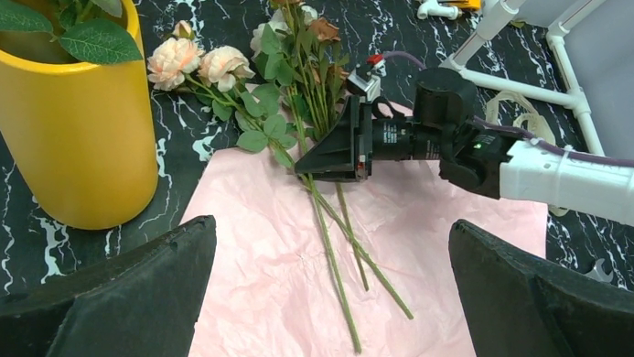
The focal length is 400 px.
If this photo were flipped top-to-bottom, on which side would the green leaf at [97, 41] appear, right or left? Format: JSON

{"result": "left"}

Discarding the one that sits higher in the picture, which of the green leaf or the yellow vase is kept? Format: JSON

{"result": "the yellow vase"}

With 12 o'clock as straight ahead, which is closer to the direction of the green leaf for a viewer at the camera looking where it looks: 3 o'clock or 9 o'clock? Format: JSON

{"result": "9 o'clock"}

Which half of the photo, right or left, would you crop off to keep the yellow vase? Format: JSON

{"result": "right"}

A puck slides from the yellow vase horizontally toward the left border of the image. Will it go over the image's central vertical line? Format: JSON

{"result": "no"}

